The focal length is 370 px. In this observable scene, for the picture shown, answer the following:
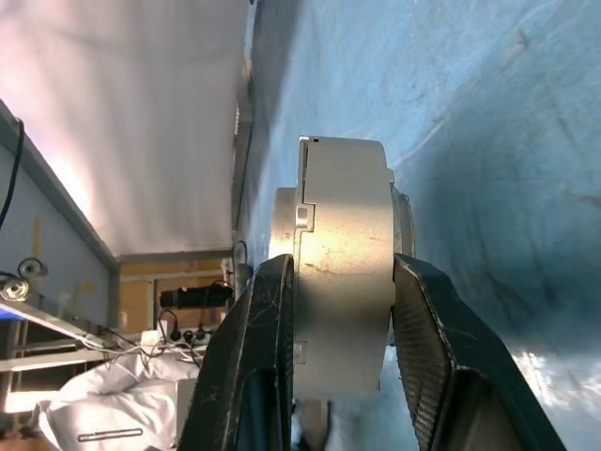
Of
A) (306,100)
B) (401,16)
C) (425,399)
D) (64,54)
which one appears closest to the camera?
(425,399)

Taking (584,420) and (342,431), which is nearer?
(584,420)

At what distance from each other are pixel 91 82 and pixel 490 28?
73.0 cm

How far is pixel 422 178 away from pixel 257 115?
0.553 meters

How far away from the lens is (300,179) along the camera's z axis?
0.100m

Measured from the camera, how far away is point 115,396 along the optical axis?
115.3 centimetres

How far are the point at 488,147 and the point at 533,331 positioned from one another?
0.060m

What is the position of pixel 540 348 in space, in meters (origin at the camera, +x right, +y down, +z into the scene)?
(0.071, 0.035, 0.107)

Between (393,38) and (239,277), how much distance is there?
667 mm

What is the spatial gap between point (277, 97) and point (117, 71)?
13.98 inches

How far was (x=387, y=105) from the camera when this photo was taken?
197 mm

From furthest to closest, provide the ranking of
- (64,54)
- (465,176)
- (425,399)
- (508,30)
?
(64,54), (465,176), (508,30), (425,399)

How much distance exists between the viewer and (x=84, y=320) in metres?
0.879

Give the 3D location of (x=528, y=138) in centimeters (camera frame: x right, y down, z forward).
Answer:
(6.8, -2.6, 10.9)

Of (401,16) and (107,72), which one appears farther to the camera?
(107,72)

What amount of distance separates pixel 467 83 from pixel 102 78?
711mm

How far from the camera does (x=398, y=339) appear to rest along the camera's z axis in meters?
0.087

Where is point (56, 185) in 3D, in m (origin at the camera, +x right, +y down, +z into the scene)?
(-0.493, -0.086, 0.753)

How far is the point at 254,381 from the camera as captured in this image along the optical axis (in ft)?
0.197

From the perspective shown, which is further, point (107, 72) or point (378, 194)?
point (107, 72)

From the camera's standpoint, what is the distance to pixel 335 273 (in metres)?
0.091

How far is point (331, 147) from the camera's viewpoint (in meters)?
0.108

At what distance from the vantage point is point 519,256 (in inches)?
4.47
